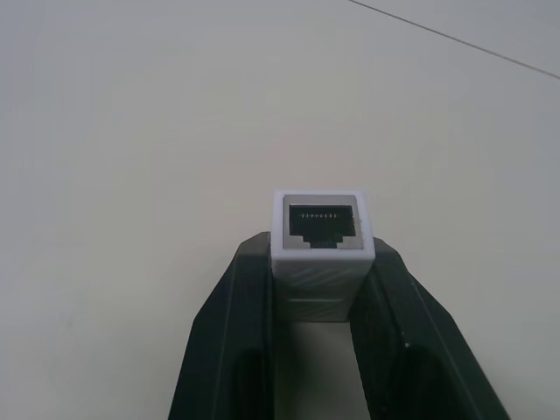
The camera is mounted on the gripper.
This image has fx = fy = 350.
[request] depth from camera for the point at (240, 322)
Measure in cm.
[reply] 6.1cm
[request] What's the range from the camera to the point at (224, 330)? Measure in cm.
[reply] 6.0cm
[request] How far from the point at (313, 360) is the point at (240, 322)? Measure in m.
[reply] 0.034m
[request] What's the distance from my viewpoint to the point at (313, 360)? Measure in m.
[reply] 0.086m
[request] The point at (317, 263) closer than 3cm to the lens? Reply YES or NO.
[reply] NO
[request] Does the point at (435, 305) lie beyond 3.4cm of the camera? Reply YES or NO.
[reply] YES
